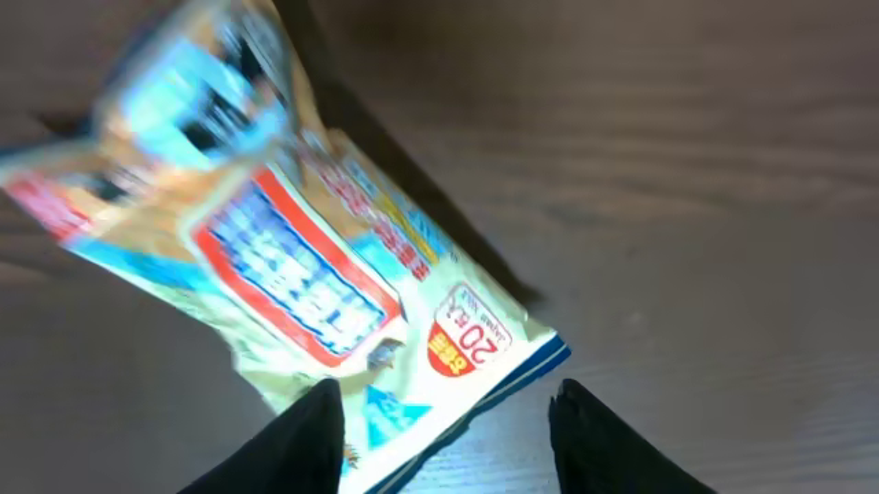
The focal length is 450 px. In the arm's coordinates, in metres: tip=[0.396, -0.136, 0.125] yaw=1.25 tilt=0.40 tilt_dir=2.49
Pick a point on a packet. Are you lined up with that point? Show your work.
Packet: at (224, 199)
Spot straight below the gripper: (410, 312)
Gap right in the picture ≈ -0.071 m
Gap up in the picture ≈ 0.045 m
Picture right, in the arm's axes = (cos(yaw), sin(yaw)) = (cos(1.25), sin(1.25)) = (0.315, 0.949)
Picture up, in the arm's axes = (-sin(yaw), cos(yaw)) = (-0.949, 0.315)
Move = gap right × picture right + gap up × picture up = -0.071 × (0.315, 0.949) + 0.045 × (-0.949, 0.315) = (-0.065, -0.053) m
Target = tip + move = (0.396, -0.136) + (-0.065, -0.053) = (0.331, -0.189) m
Length of the move = √((-0.065)² + (-0.053)²) = 0.084 m
Lined up (within 0.02 m)? 0.084 ≥ 0.02, so no
